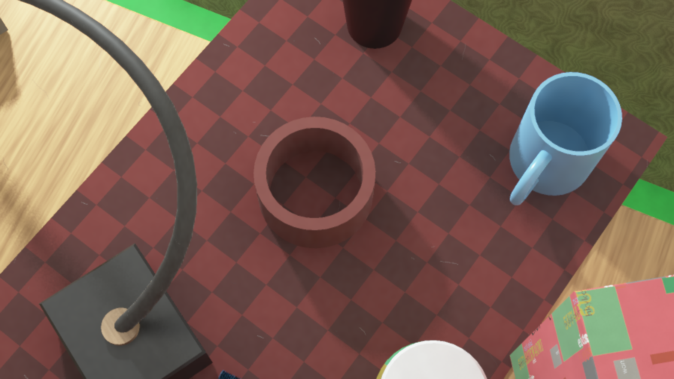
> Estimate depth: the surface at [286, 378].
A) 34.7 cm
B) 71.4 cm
B
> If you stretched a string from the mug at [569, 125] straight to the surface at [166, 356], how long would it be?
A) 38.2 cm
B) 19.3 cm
A
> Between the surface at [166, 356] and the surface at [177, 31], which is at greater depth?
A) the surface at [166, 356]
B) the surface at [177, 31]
B
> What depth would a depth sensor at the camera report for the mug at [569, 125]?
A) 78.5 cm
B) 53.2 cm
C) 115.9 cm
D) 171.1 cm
A
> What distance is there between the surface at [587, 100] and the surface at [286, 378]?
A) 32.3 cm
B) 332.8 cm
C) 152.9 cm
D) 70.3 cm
A
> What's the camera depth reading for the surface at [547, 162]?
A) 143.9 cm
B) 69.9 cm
B
